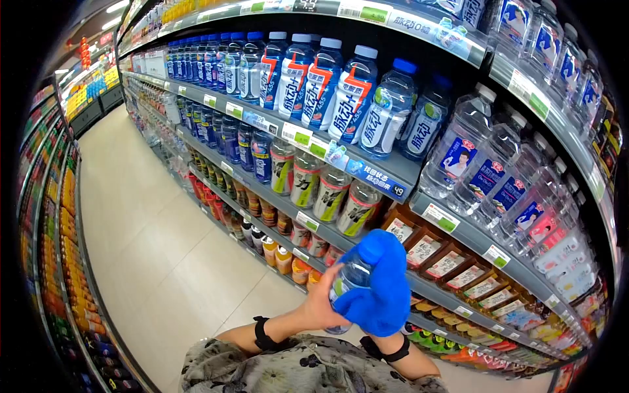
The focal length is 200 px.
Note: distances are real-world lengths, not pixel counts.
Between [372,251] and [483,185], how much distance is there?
0.243m

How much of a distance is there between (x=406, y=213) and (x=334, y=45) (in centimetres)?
40.8

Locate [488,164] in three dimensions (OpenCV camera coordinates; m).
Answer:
(0.280, -0.063, 0.252)

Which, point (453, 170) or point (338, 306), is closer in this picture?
point (338, 306)

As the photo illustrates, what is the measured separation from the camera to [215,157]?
0.772m

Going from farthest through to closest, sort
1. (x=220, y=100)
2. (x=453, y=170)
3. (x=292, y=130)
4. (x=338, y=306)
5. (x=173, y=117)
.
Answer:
(x=173, y=117) → (x=220, y=100) → (x=292, y=130) → (x=453, y=170) → (x=338, y=306)

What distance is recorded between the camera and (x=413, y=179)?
0.381 m

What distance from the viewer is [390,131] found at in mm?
342

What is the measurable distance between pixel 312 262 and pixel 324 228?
308mm

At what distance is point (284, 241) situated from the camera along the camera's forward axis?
3.021 ft

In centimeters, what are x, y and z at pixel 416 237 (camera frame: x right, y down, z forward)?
(24.9, 9.7, 49.5)

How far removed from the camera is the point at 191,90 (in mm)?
557

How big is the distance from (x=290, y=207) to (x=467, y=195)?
525mm

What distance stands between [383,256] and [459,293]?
0.522 meters

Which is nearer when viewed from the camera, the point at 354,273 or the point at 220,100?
the point at 354,273

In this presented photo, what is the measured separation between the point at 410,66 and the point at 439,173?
199 mm

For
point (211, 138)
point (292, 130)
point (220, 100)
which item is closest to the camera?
point (292, 130)

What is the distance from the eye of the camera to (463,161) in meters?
0.280

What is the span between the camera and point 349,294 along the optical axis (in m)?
0.249

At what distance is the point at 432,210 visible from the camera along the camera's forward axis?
36.4 centimetres

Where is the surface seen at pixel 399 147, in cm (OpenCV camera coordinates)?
(17.8, -12.5, 43.4)

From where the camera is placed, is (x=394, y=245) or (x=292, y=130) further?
(x=292, y=130)

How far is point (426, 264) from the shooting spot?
1.715ft
